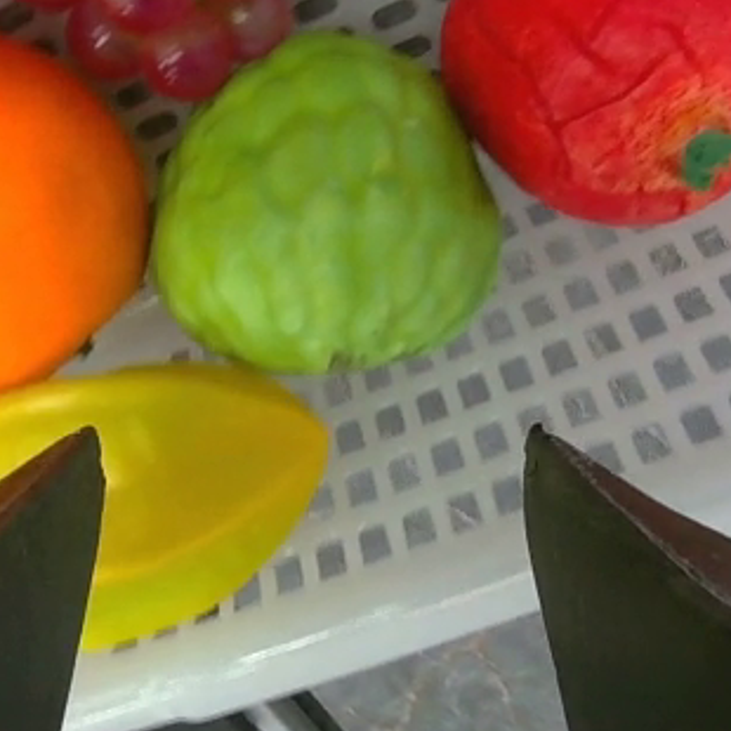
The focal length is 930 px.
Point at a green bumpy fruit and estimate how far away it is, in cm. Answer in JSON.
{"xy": [324, 208], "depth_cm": 16.3}
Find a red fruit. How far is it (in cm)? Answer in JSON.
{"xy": [623, 41], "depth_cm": 15.7}
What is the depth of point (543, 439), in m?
0.138
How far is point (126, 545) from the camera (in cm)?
18.3
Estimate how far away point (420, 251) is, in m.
0.168
